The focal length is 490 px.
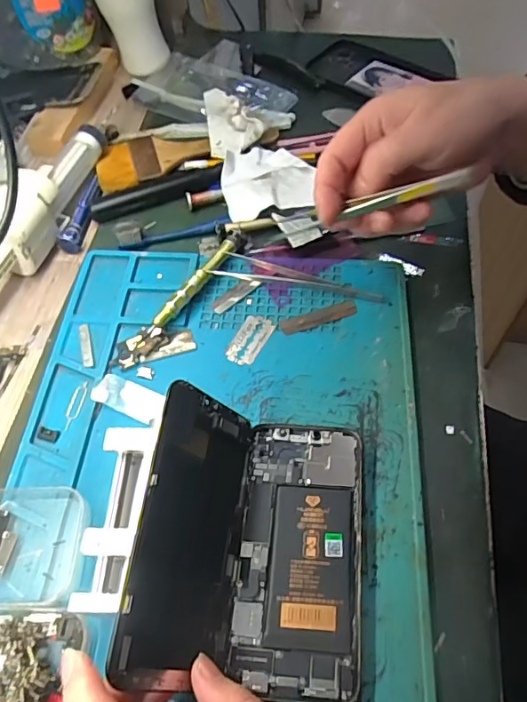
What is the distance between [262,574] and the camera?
257 millimetres

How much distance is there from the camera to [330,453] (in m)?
0.29

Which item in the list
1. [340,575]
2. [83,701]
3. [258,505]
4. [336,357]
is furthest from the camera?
[336,357]

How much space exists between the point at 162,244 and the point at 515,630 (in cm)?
46.3

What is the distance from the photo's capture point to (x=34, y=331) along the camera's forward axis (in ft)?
1.22

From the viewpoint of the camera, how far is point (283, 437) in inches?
11.90

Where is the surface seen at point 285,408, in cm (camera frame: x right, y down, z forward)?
(1.5, 3.8, 31.8)

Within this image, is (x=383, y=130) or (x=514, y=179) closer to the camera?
(x=383, y=130)

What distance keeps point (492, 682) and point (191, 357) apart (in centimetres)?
25.6

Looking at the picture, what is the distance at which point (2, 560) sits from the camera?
0.884ft

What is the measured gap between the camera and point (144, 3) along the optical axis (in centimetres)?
50.3

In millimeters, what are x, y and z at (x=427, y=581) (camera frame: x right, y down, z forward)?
(89, 125, 254)

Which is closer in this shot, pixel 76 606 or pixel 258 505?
pixel 76 606

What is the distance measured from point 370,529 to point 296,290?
0.590ft

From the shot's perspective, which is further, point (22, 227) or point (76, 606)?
point (22, 227)

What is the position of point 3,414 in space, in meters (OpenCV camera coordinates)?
(-0.172, 0.044, 0.334)

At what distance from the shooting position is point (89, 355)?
34.6 centimetres

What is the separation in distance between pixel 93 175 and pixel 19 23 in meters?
0.18

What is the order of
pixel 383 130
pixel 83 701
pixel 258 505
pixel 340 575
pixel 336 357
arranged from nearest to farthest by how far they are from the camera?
pixel 83 701
pixel 340 575
pixel 258 505
pixel 383 130
pixel 336 357

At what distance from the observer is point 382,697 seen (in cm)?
22.5

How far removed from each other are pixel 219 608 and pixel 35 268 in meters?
0.29

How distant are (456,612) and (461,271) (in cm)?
24.3

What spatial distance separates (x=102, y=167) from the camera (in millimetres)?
441
